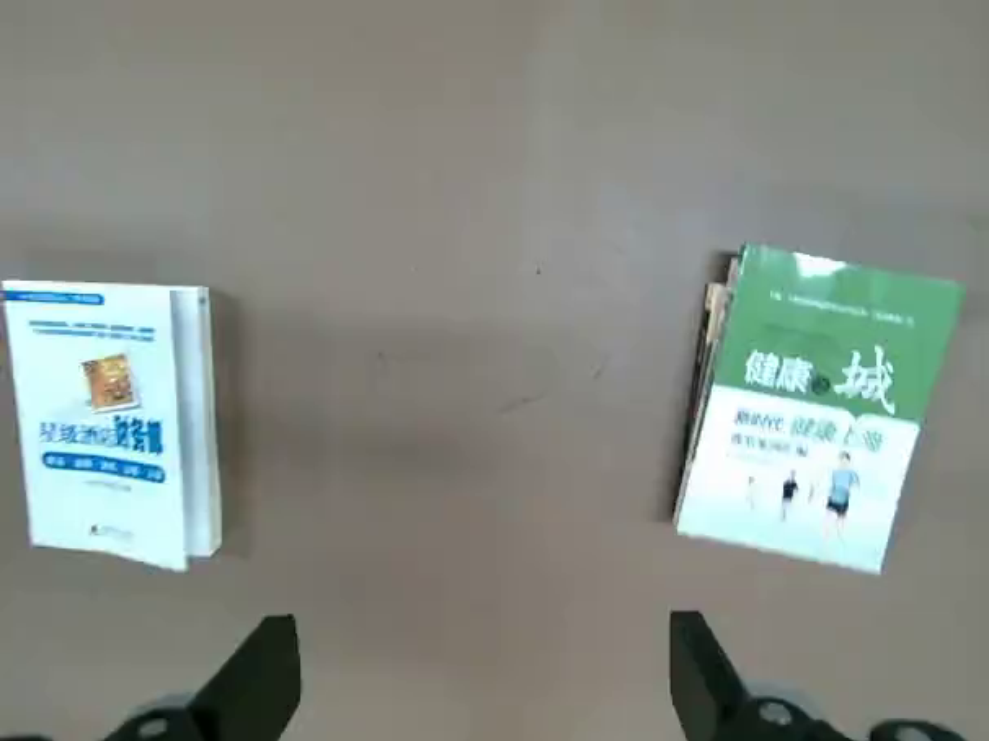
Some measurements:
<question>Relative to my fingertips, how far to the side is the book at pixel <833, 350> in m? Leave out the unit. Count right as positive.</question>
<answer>0.250</answer>
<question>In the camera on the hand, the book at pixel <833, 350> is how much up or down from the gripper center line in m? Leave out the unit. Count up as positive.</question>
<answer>0.050</answer>
